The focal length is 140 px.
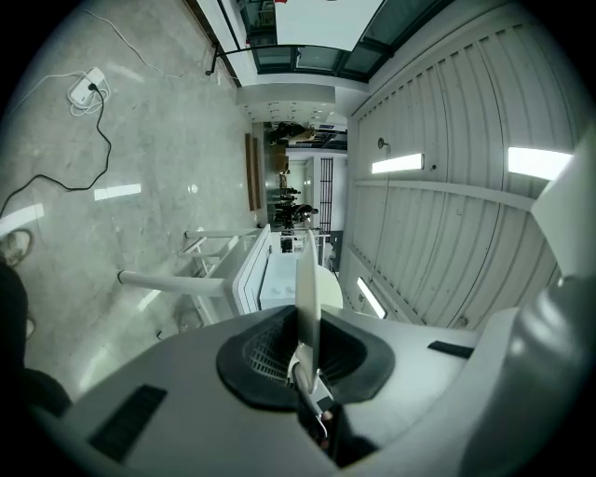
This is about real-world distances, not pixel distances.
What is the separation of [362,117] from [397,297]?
4.294 m

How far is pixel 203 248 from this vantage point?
138.8 cm

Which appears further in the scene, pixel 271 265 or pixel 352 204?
pixel 352 204

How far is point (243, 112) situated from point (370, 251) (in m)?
4.242

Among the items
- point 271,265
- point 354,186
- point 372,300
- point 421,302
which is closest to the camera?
point 271,265

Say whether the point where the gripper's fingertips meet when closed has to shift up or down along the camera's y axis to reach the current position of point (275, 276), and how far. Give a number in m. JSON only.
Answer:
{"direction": "down", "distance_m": 0.170}

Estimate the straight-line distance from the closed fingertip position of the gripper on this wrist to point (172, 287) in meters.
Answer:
0.646

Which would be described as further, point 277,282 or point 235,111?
point 235,111

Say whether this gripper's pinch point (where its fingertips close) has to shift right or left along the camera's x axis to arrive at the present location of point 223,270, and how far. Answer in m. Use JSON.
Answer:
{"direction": "left", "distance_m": 0.386}

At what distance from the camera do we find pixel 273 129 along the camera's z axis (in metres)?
3.550

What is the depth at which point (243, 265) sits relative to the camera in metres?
0.536

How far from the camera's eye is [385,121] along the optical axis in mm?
2096

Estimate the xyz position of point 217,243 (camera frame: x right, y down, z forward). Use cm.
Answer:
(-102.7, 9.3, 170.7)

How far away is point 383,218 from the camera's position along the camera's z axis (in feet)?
8.831

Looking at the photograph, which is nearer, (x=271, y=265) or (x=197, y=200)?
(x=271, y=265)

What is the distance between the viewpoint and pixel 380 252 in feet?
9.330

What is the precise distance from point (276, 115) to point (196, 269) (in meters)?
3.279

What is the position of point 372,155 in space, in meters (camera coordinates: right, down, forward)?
(1.798, -1.925, 2.814)

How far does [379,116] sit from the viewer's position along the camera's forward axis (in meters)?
2.220

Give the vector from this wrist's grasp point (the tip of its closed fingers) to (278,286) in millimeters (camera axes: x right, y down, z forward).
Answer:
(-92, 197, 569)

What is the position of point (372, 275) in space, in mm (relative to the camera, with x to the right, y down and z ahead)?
(1720, 877, 2890)

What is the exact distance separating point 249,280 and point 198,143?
5.250 ft

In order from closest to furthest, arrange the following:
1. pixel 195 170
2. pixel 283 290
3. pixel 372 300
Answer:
pixel 283 290, pixel 195 170, pixel 372 300

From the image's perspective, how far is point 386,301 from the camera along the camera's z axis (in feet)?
8.306

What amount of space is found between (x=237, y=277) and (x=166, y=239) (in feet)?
2.942

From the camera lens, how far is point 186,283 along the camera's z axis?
1.499ft

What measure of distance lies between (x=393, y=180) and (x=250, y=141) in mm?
3073
